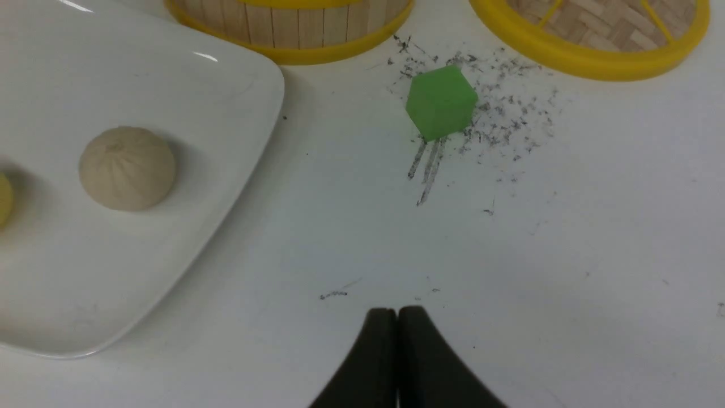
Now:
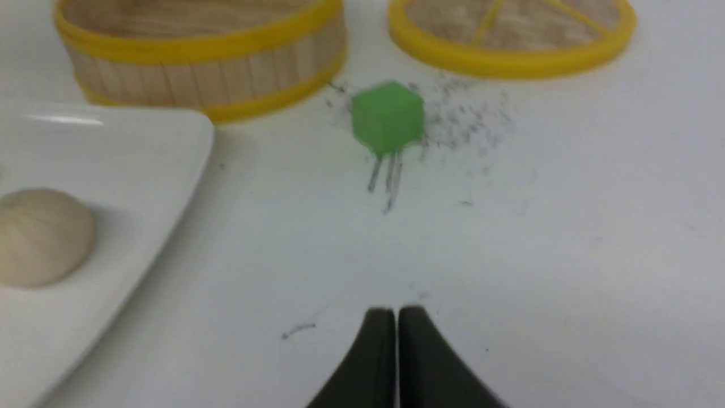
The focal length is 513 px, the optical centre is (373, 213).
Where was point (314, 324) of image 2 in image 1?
[345, 292]
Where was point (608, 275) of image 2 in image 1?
[585, 301]
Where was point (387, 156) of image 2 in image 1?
[431, 143]
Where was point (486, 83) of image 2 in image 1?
[541, 70]
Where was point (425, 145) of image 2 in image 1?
[467, 135]
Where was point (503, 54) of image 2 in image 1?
[566, 45]
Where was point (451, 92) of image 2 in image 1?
[506, 73]
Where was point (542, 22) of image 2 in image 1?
[614, 17]
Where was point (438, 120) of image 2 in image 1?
[486, 107]
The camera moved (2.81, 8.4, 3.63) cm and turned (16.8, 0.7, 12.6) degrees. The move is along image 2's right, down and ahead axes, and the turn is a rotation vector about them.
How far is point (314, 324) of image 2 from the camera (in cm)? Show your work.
Match in image 1: (345, 292)
Lens distortion: small
Without the rotation = (345, 292) rotated by (-16.8, -0.7, -12.6) degrees = (373, 463)
Parallax in y = 463 - 324 = 139 px
Pixels from centre = 463 - 213 = 250 px
Depth = (focal length · move down - pixels from centre · move ahead) / parallax = (513 · 8.4 - 250 · 3.63) / 139 = (4309.2 - 907.5) / 139 = 3401.7 / 139 = 24.5 cm
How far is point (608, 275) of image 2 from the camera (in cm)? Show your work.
Match in image 1: (585, 301)
Lens distortion: small
Without the rotation = (585, 301) rotated by (-16.8, -0.7, -12.6) degrees = (628, 412)
Parallax in y = 412 - 275 = 137 px
Pixels from centre = 412 - 213 = 199 px
Depth = (focal length · move down - pixels from centre · move ahead) / parallax = (513 · 8.4 - 199 · 3.63) / 137 = (4309.2 - 722.37) / 137 = 3586.83 / 137 = 26.2 cm
